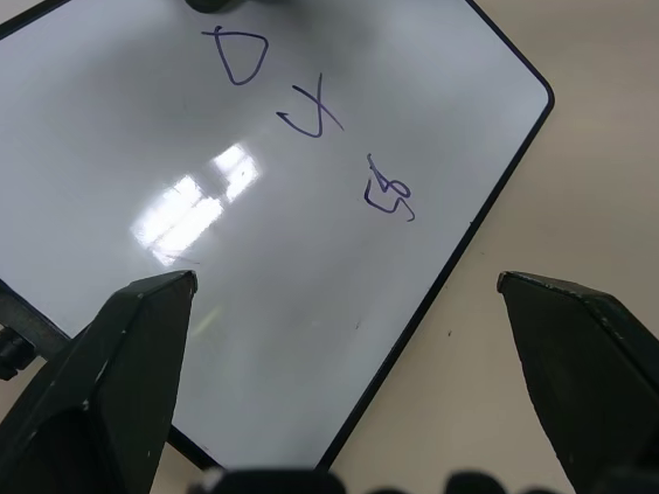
Q1. Give me the difference in range between pixel <346, 406> and pixel <28, 190>, the first being farther. I need it in centimeters. Answer in JSON.
A1. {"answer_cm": 2.7}

Q2. Which is closer: pixel <252, 437>, the squiggle seen at <386, 187>? Answer in JSON.
A2. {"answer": "pixel <252, 437>"}

Q3. Does pixel <284, 423> or pixel <493, 158> sit farther from the camera? Answer in JSON.
A3. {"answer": "pixel <493, 158>"}

Q4. How far from the camera would you say pixel <208, 263> is? I need it in centimeters. Answer in JSON.
A4. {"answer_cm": 15.4}

Q5. What is the depth value of pixel <270, 173>? I need it in centimeters. Answer in JSON.
A5. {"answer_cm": 17.3}

